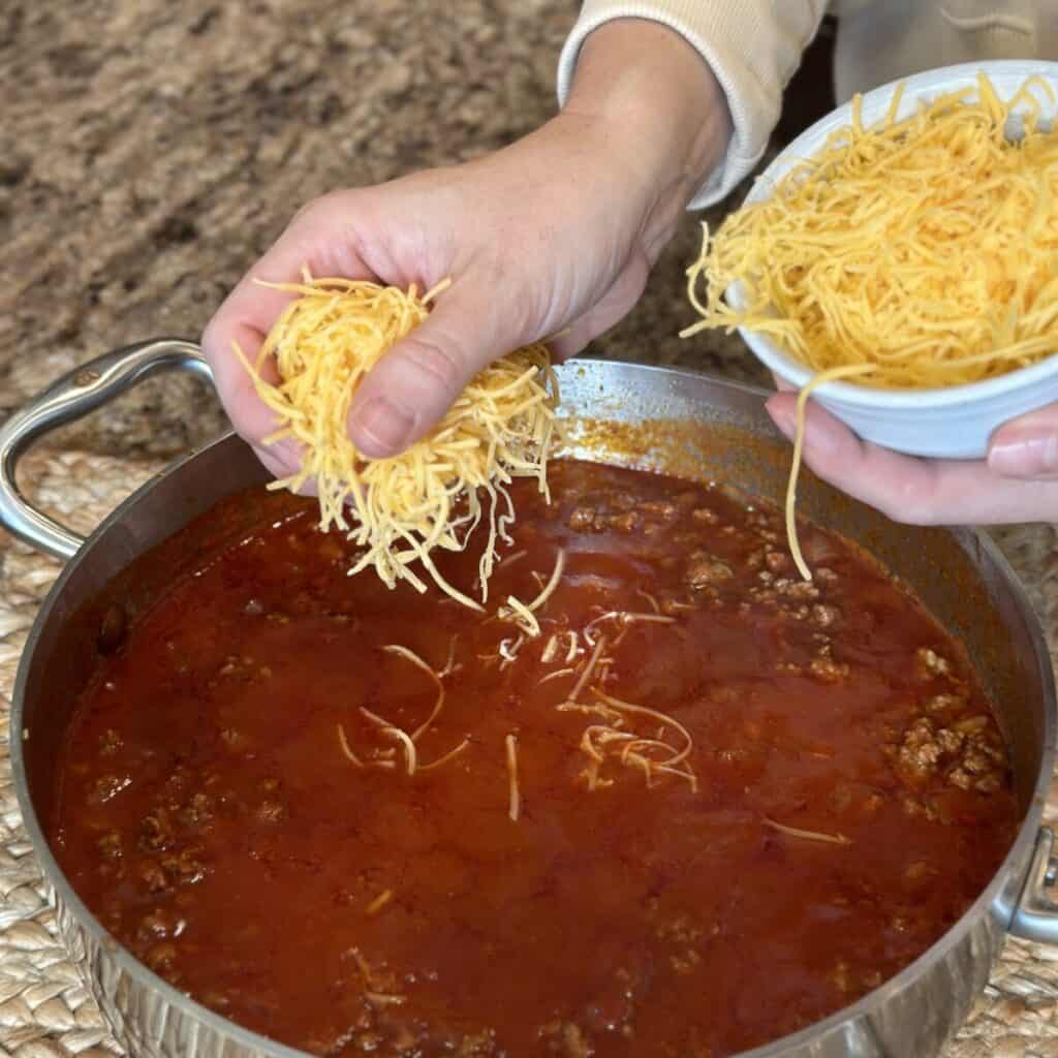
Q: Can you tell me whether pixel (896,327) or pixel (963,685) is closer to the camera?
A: pixel (896,327)
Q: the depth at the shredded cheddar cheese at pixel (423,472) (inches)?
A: 22.2
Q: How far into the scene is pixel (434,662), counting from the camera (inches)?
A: 24.5
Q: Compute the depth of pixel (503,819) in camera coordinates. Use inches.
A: 22.5
